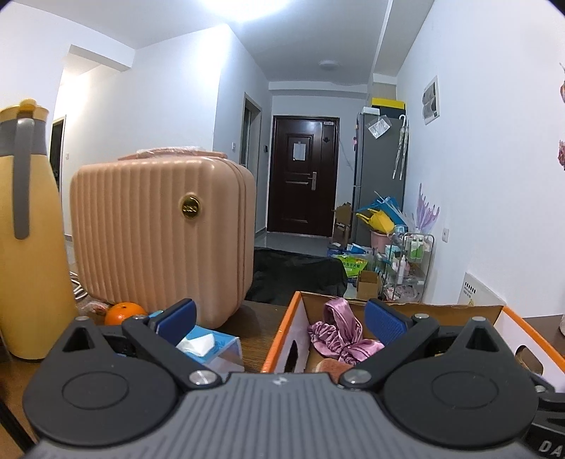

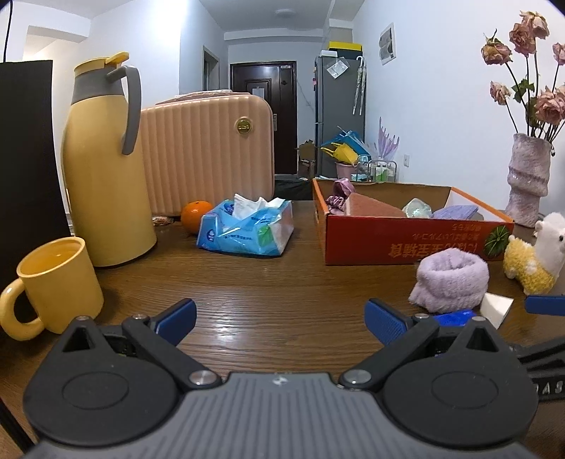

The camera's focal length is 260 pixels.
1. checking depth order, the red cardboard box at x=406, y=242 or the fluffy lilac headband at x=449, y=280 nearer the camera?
the fluffy lilac headband
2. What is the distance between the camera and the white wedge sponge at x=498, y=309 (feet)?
0.7 feet
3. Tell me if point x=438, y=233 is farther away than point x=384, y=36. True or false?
false
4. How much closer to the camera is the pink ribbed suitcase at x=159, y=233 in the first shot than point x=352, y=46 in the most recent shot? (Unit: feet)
7.2 feet
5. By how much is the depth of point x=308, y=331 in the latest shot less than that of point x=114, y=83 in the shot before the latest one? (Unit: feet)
7.5 feet
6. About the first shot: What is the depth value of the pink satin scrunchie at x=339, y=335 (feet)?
1.0 feet
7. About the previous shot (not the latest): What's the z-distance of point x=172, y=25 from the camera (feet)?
6.8 feet
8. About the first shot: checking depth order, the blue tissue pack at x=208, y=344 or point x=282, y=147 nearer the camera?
the blue tissue pack at x=208, y=344
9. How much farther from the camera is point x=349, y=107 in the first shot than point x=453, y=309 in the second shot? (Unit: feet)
12.7 feet
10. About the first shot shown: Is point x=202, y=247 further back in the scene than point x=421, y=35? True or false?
false
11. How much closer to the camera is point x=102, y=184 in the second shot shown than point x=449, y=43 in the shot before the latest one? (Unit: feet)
2.9 feet
